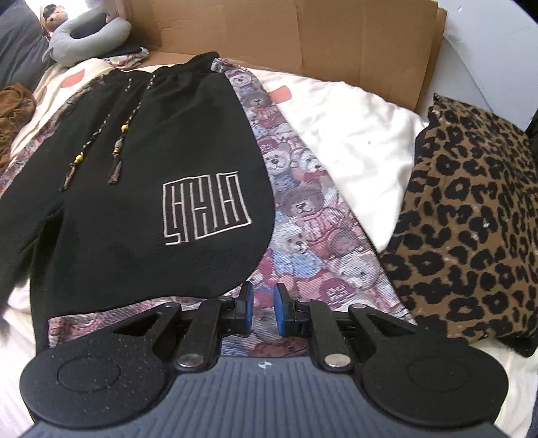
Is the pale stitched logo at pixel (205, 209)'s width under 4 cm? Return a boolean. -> false
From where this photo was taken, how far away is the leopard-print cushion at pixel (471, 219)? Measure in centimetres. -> 16 cm
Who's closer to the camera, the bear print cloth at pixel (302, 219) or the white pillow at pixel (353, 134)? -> the bear print cloth
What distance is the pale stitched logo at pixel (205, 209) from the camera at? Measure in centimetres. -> 23 cm
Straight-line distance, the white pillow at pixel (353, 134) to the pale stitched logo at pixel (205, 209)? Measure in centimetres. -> 21 cm
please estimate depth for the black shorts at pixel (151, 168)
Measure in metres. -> 0.26 m
